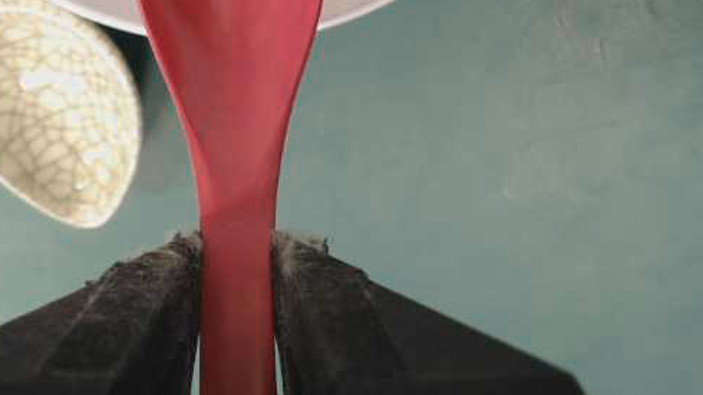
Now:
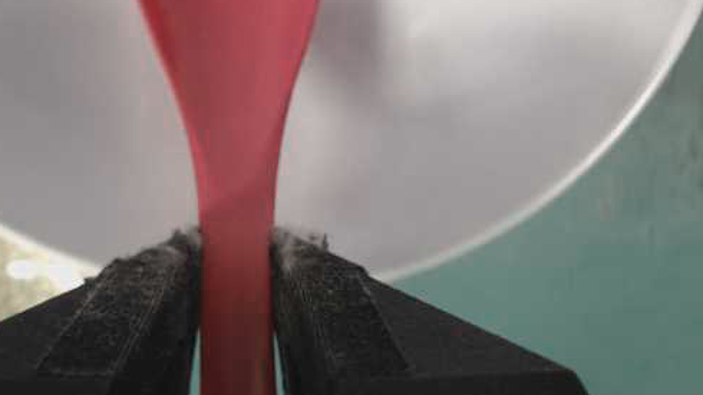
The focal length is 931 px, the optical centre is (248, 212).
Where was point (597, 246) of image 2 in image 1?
[557, 57]
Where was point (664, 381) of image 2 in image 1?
[624, 200]
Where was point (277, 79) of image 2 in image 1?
moved
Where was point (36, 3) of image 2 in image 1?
out of view
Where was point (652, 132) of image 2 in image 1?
out of view
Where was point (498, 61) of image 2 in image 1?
out of view
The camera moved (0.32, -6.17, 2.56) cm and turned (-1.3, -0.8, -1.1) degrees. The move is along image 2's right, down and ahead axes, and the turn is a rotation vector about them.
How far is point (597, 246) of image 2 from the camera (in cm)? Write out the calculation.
In image 1: (557, 57)
Lens distortion: small
Without the rotation = (557, 57) rotated by (1.3, 0.8, 1.1) degrees = (576, 41)
Disparity in y = 41 - 246 = -205 px
Pixels from centre = 41 - 212 = -171 px
Depth = (focal length * move down - pixels from centre * move ahead) / disparity = (931 * (-6.17) - (-171) * 2.56) / (-205) = (-5744.27 - (-437.76)) / (-205) = -5306.51 / (-205) = 25.9 cm
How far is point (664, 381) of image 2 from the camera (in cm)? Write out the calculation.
In image 1: (624, 200)
Lens distortion: small
Without the rotation = (624, 200) rotated by (1.3, 0.8, 1.1) degrees = (640, 186)
Disparity in y = 186 - 381 = -195 px
Pixels from centre = 186 - 212 = -26 px
Depth = (focal length * move down - pixels from centre * move ahead) / disparity = (931 * (-6.17) - (-26) * 2.56) / (-195) = (-5744.27 - (-66.56)) / (-195) = -5677.71 / (-195) = 29.1 cm
